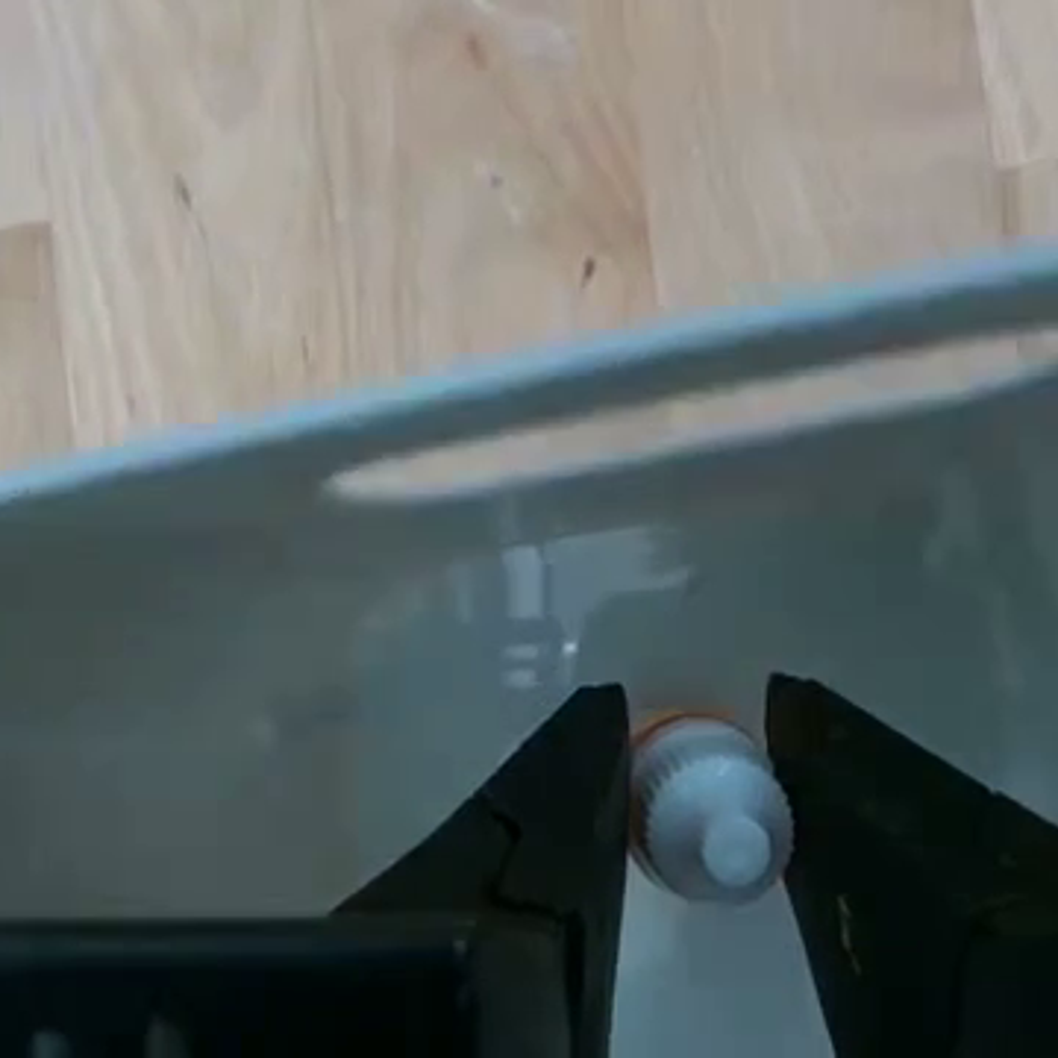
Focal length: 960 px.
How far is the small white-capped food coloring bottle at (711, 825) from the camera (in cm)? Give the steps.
Physical size ≈ 1.7 cm
Opposite edges: (711, 718), (711, 903)
Size in the image = 903 − 718 = 185 px
Distance = focal length × physical size / size in the image = 960 × 1.7 / 185 = 8.8 cm
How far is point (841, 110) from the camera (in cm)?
12.3
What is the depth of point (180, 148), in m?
0.140
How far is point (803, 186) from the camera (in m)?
0.124
